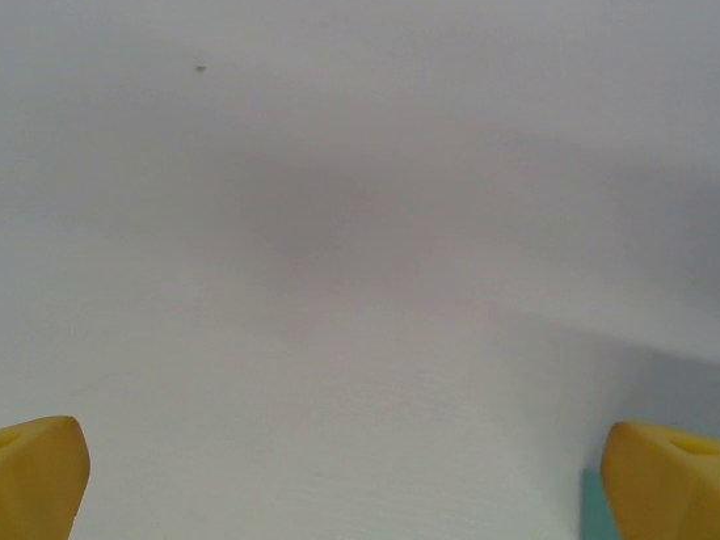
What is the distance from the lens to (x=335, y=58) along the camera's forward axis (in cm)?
29.8

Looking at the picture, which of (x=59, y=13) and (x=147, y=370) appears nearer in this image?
(x=147, y=370)

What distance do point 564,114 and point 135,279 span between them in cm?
26.7

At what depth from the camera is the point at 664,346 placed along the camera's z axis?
0.293 m

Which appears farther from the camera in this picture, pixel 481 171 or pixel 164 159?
pixel 481 171

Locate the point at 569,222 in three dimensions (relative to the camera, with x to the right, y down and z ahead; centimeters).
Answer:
(12.2, -2.8, 30.1)

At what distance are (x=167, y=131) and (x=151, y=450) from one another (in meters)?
0.160

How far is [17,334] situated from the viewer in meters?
0.233

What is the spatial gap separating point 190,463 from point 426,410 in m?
0.115

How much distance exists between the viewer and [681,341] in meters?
0.296

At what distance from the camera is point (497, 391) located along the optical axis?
0.269 m

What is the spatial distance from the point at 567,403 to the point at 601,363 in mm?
31

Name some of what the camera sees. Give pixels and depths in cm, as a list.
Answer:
- paper box (594, 522): 26.1 cm

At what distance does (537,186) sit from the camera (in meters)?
0.303

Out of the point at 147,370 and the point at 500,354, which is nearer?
the point at 147,370

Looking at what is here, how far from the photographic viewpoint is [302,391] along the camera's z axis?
25.1 cm

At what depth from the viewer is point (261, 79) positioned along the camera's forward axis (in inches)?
11.26

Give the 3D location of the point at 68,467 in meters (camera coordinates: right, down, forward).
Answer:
(-0.050, 0.034, 0.088)
